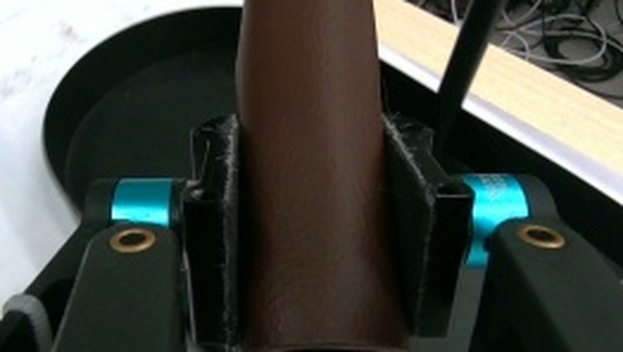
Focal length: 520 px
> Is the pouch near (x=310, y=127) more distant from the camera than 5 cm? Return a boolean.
true
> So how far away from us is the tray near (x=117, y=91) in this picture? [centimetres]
26.5 cm
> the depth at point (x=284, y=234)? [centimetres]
9.5 cm
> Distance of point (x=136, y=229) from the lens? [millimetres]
76 mm
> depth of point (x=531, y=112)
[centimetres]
31.0 cm
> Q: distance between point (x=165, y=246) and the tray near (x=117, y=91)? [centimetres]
21.6 cm
